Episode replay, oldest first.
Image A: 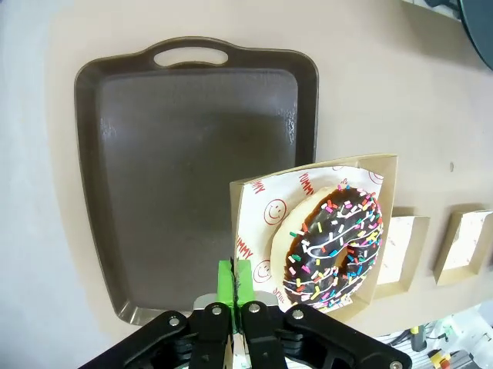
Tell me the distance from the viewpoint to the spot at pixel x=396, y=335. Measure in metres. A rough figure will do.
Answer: around 0.68 m
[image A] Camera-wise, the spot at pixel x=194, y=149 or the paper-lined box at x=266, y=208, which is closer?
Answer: the paper-lined box at x=266, y=208
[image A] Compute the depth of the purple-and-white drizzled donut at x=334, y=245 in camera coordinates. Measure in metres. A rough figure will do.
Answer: around 0.14 m
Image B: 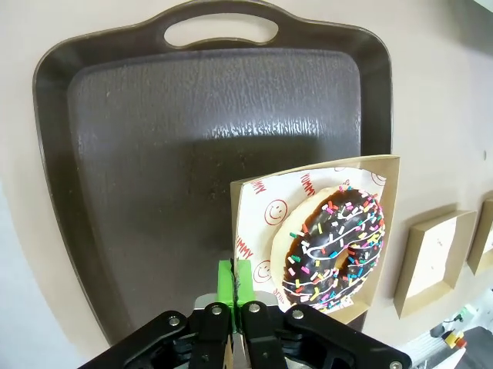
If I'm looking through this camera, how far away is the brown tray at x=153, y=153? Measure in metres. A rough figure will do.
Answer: around 0.21 m
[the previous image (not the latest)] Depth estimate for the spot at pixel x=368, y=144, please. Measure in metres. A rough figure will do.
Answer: around 0.34 m
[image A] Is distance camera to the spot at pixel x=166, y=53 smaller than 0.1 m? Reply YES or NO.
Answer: NO
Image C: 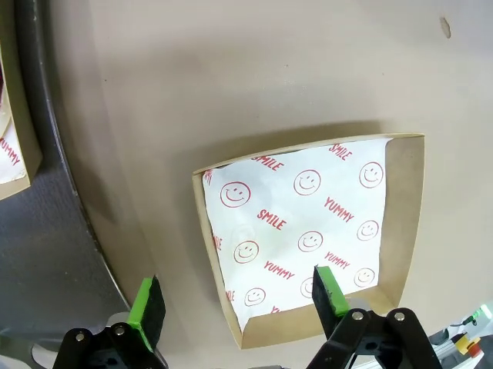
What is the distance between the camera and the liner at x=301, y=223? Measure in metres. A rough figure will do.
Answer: around 0.18 m
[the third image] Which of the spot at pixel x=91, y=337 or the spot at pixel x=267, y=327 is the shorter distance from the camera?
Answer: the spot at pixel x=91, y=337
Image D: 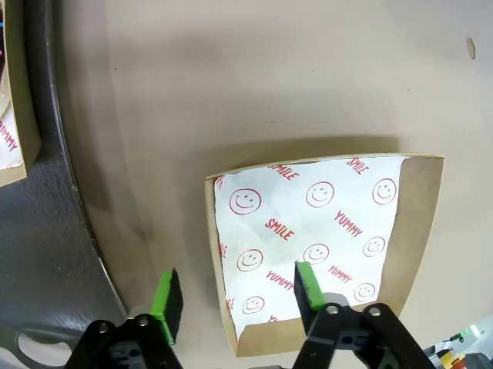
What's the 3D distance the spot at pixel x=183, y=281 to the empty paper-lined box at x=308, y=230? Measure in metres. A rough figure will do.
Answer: around 0.09 m
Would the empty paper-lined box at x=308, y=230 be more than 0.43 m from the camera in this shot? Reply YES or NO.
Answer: NO
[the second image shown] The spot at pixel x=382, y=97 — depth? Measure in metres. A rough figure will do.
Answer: around 0.22 m
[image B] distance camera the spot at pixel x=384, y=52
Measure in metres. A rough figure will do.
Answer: around 0.20 m
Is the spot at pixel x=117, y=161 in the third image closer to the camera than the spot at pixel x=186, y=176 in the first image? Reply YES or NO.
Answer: YES
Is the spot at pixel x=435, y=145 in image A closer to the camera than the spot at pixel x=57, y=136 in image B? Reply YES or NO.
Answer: NO
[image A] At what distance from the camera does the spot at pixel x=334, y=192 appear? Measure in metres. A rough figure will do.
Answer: around 0.15 m
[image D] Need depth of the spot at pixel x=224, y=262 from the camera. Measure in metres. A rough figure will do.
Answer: around 0.17 m
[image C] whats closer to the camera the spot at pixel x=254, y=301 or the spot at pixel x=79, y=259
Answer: the spot at pixel x=79, y=259
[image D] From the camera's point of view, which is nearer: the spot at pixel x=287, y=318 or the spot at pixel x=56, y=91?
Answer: the spot at pixel x=56, y=91
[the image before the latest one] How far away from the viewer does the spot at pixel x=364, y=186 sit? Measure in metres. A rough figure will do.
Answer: around 0.18 m
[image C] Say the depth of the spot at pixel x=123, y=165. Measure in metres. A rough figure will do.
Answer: around 0.16 m
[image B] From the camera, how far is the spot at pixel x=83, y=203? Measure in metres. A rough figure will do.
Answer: around 0.20 m
